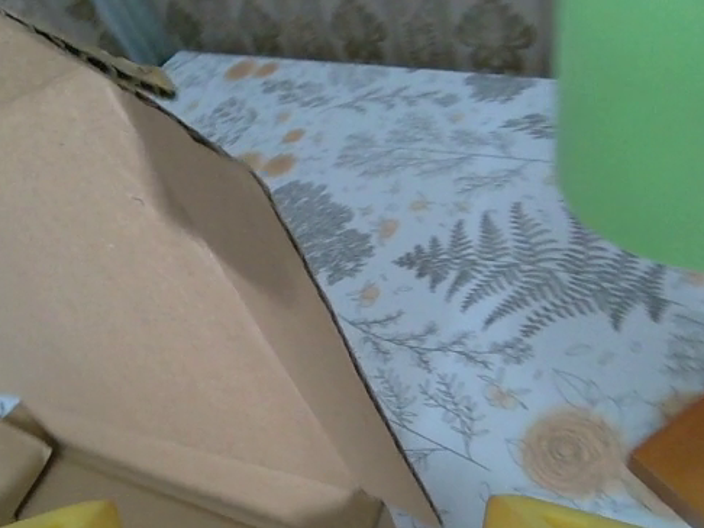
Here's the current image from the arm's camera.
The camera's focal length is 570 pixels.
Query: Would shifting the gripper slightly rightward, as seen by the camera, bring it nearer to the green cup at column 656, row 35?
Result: Yes.
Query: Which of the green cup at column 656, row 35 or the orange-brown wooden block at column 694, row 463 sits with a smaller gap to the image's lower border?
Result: The orange-brown wooden block.
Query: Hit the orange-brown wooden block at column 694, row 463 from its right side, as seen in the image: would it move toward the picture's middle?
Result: Yes.
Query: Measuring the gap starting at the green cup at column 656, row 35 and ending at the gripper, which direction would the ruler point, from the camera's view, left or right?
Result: Left.
